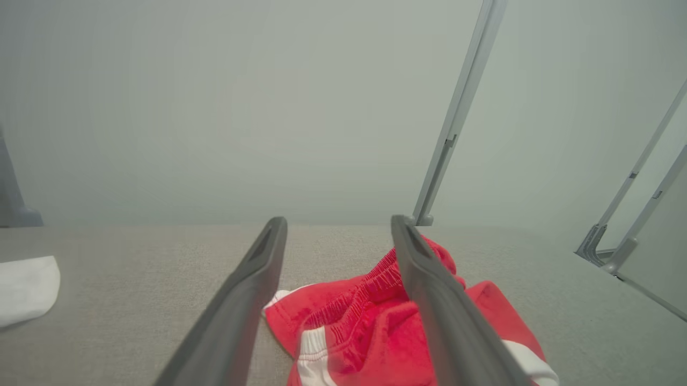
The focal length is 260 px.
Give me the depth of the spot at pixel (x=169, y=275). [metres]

0.262

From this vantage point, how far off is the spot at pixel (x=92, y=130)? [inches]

19.1

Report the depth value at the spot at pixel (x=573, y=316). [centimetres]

31.8

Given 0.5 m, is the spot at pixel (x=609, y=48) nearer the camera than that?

no

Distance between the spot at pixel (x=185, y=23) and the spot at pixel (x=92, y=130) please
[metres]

0.271

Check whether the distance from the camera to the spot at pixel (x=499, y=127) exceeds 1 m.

no

